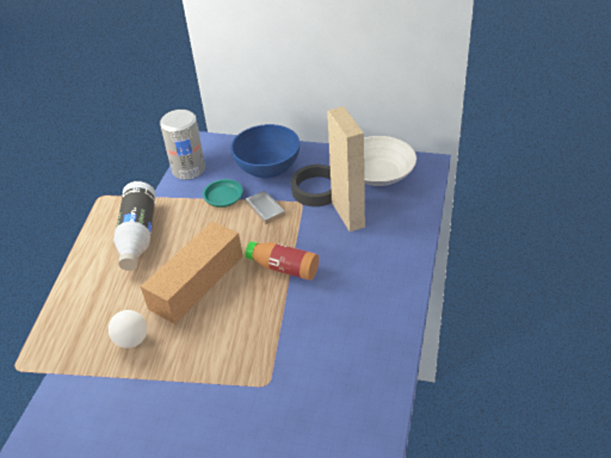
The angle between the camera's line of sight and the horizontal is 43 degrees.
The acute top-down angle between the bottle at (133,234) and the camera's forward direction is 0 degrees.
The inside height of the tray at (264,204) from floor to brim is 0.8 centimetres.
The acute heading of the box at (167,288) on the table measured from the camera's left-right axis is 55 degrees.
